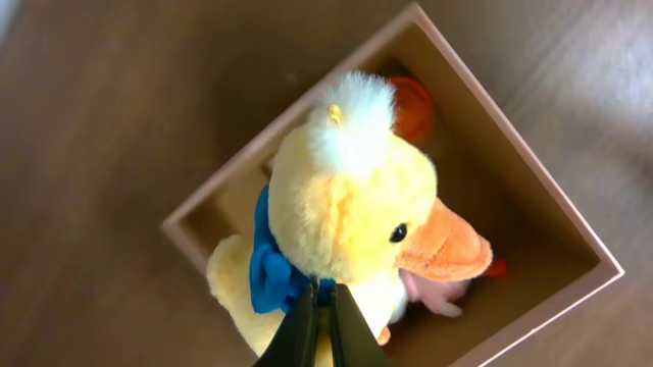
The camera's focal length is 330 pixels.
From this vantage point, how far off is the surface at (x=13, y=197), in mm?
roughly 315 mm

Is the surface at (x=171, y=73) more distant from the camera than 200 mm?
yes

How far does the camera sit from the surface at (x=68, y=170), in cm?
roughly 30.7 cm

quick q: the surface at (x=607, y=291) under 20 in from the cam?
yes

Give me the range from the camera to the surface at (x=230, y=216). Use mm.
roughly 296 mm

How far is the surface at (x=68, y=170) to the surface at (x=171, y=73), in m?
roughly 0.137 m

